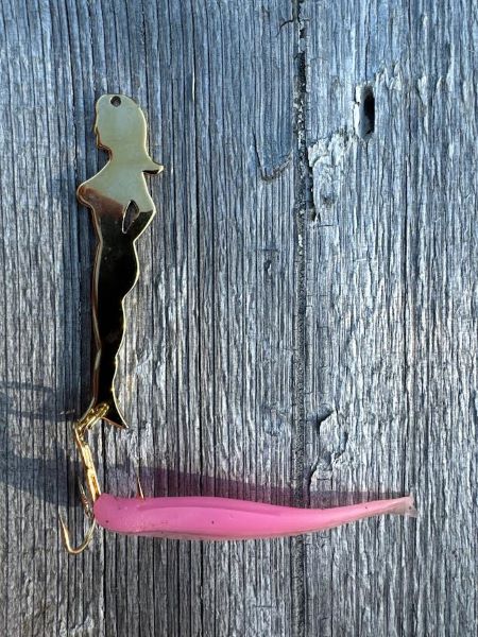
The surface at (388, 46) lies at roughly 249 mm from the camera.
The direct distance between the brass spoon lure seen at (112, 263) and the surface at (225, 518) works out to 72 mm.
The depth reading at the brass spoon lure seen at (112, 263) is 245 mm.
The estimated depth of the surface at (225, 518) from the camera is 240 mm.
